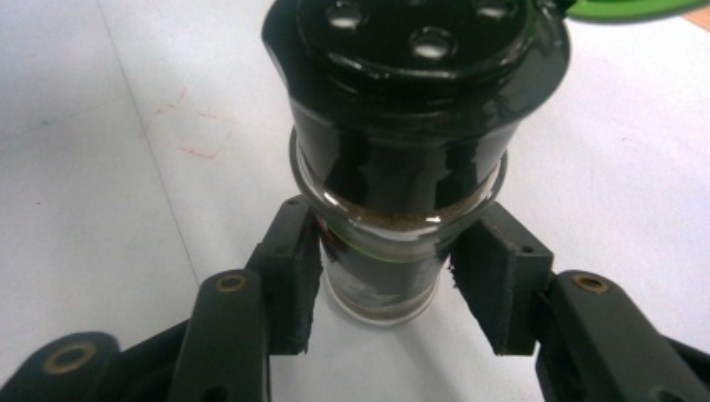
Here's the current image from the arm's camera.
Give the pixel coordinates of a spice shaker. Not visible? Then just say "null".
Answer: [402, 168]
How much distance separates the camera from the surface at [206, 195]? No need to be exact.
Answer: 6 inches
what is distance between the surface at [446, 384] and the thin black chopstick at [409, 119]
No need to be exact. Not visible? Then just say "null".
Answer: null
